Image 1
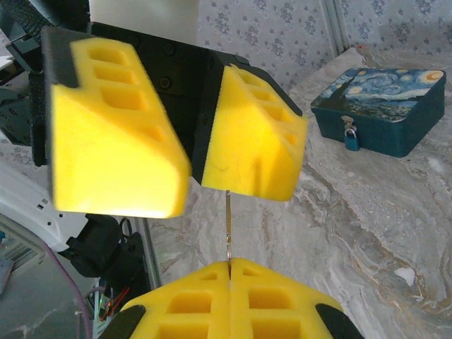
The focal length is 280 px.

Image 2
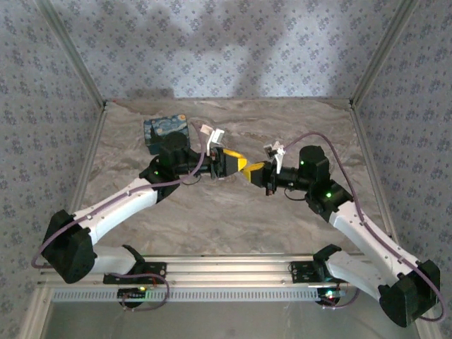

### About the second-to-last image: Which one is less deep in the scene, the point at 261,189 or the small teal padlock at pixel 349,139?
the point at 261,189

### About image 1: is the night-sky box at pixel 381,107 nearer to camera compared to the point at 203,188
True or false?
true

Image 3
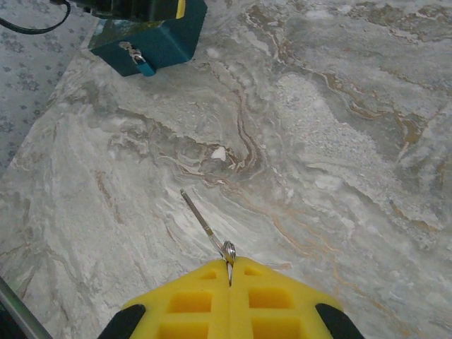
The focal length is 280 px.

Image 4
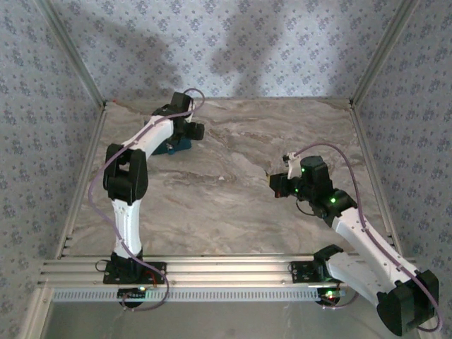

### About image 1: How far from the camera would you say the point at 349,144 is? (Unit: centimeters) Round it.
49 centimetres

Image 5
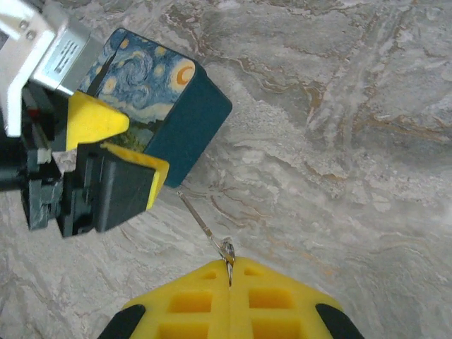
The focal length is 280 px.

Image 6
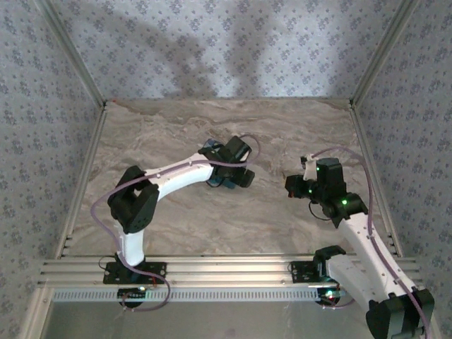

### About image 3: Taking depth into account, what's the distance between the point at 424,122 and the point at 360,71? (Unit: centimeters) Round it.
9 centimetres

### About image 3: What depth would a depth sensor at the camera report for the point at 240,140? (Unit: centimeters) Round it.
33 centimetres

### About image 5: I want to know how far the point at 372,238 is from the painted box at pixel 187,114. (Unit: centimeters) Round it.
20 centimetres

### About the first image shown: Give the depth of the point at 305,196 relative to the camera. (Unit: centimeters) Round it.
47 centimetres

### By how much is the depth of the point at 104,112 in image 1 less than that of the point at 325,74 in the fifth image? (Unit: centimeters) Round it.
21 centimetres

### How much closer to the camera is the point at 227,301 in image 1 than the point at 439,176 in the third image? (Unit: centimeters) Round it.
16 centimetres

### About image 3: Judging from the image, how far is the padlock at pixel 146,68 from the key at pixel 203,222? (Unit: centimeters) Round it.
30 centimetres

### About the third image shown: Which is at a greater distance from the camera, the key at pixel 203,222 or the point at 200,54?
the point at 200,54

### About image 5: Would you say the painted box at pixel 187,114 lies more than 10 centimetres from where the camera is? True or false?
true

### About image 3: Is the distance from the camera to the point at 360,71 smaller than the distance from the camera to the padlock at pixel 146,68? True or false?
true

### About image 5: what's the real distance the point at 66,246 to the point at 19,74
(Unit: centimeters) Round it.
31 centimetres

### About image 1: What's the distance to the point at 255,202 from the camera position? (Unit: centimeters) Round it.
51 centimetres

